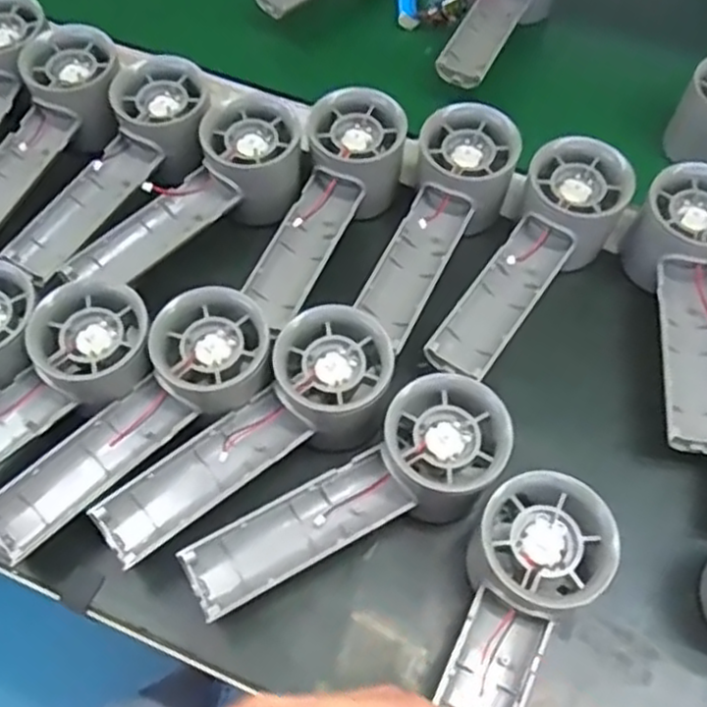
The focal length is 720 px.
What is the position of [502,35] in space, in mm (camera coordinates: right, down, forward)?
(102, -218, 491)

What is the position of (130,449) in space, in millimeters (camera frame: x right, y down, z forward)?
(-108, 46, 346)

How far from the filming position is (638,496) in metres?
0.38

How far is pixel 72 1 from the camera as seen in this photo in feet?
3.44

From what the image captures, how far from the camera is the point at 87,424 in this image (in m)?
0.35

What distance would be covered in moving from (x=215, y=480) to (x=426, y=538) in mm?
107

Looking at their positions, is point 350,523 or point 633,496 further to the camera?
point 633,496

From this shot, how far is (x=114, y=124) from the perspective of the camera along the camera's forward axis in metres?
0.43

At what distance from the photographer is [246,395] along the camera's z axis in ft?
1.17

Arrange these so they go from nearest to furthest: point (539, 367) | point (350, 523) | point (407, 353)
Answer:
point (350, 523) → point (407, 353) → point (539, 367)

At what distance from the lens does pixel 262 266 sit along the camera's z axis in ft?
1.31

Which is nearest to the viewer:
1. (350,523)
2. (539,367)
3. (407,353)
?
(350,523)

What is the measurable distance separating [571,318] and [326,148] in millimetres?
176

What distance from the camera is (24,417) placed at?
0.35m

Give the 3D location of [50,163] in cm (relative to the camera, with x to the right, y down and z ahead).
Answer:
(-18.0, -11.3, 42.5)

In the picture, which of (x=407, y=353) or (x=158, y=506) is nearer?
(x=158, y=506)

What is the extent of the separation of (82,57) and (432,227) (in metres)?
0.24

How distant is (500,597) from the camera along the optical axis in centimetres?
31.0

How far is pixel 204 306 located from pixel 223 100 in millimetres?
136

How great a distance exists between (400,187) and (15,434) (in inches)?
10.36

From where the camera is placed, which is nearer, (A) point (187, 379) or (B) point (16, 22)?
(A) point (187, 379)

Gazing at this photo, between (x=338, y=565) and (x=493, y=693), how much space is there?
0.09m

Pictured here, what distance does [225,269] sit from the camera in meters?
0.46
